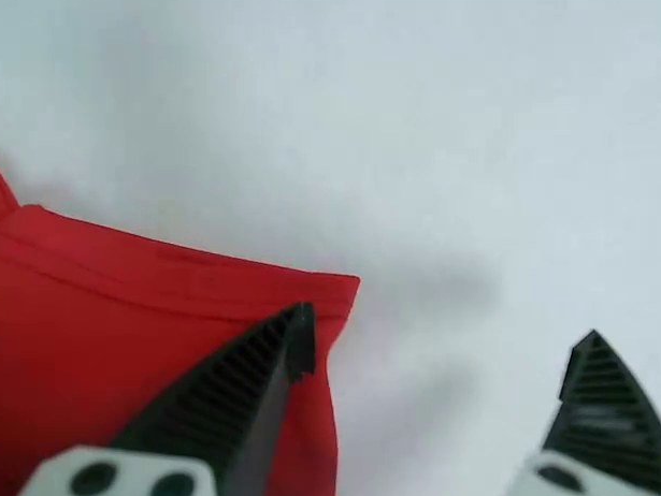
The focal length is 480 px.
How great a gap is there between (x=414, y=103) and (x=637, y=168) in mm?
75

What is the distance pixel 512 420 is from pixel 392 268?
0.057m

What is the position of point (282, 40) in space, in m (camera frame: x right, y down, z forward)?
(-0.017, -0.073, 0.170)

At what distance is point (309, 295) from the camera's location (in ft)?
0.499

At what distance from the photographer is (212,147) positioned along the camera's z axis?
0.540ft

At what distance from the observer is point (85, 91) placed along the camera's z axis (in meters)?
0.170

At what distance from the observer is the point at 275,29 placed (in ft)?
0.562

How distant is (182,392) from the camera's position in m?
0.095

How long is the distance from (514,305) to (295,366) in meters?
0.073

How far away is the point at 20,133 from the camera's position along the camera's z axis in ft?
0.553

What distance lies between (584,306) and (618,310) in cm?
1.0

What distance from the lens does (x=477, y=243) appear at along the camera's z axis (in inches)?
6.07

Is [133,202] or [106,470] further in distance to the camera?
[133,202]

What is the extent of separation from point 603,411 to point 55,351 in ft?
0.458

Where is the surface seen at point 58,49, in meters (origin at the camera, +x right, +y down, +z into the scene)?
(-0.096, -0.070, 0.174)

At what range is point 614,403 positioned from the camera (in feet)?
0.299

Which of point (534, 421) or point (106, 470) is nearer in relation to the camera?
point (106, 470)

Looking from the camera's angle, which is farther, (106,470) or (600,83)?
(600,83)

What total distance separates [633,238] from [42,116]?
0.200m

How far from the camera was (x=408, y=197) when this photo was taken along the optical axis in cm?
15.8

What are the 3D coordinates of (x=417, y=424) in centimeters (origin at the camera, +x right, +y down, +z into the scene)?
(2.6, 5.3, 14.5)
